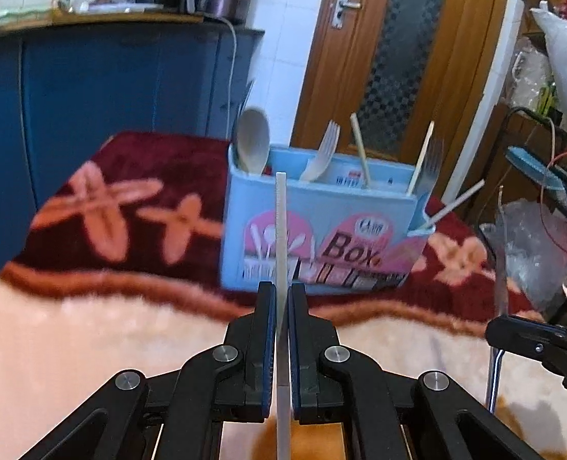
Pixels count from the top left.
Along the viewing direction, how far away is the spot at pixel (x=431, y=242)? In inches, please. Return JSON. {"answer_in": 15.0}
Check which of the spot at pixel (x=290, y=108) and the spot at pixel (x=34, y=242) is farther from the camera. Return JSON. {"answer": "spot at pixel (x=290, y=108)"}
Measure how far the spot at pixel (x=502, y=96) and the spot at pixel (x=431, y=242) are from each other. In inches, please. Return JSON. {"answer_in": 45.8}
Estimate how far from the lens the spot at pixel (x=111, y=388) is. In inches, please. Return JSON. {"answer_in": 2.4}
